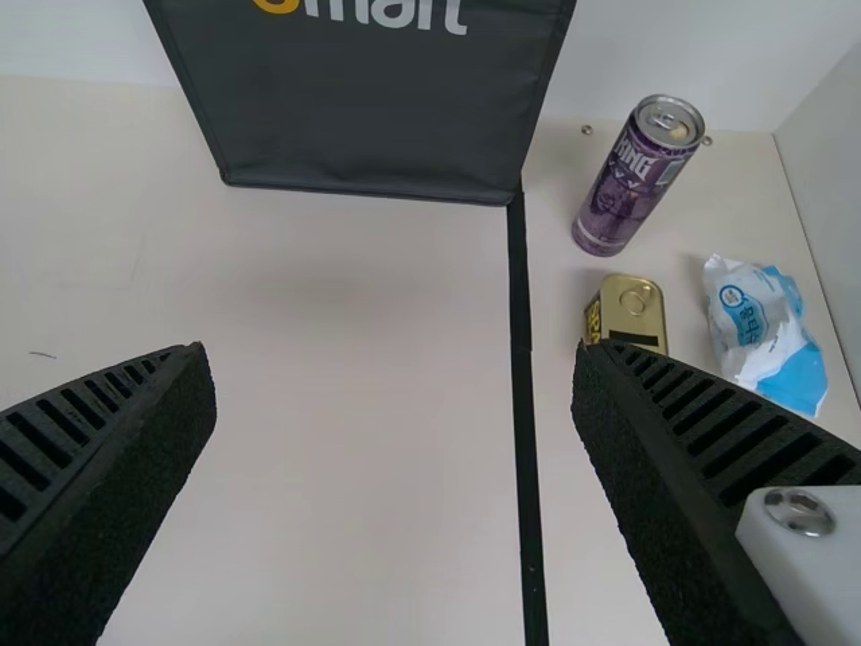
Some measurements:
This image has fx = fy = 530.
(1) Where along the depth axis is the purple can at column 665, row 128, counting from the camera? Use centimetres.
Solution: Approx. 39.6 cm.
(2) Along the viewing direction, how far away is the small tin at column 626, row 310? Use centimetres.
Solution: Approx. 44.9 cm.
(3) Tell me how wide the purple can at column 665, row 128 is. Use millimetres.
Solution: Approx. 54 mm.
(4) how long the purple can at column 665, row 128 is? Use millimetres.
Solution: Approx. 156 mm.
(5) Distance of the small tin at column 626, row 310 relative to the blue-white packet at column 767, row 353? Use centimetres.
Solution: Approx. 11.4 cm.
